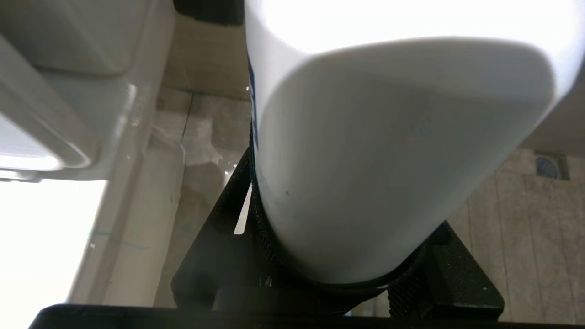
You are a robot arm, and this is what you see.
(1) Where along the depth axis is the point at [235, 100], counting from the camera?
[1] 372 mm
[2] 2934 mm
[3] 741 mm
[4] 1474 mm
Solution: 3
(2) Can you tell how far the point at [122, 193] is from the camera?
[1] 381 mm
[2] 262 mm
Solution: 2
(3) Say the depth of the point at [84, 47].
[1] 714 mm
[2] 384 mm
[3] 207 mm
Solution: 3
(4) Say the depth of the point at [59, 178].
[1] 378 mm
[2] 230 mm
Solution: 2
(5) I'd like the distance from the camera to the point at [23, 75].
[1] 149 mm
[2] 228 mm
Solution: 1
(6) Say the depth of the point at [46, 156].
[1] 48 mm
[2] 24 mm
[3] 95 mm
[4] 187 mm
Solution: 4
